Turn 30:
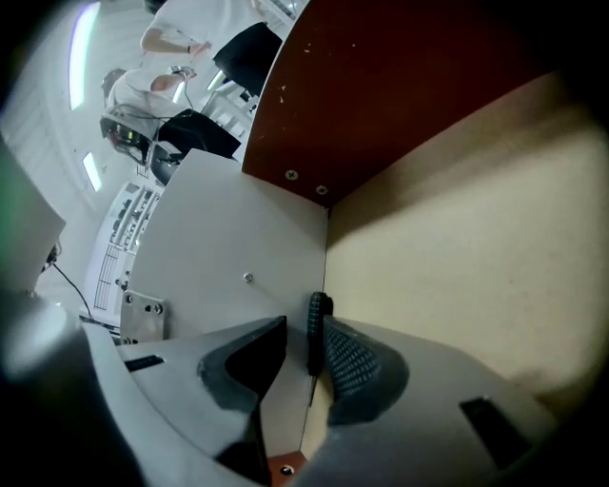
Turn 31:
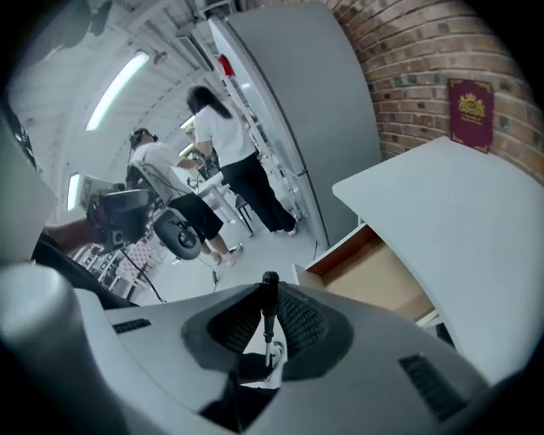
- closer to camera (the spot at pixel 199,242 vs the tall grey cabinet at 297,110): The tall grey cabinet at 297,110
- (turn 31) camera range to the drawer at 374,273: 0.318m
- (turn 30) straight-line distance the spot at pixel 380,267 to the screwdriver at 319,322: 0.074m
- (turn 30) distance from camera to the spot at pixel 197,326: 0.075m
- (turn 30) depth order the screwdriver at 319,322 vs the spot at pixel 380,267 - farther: The screwdriver at 319,322
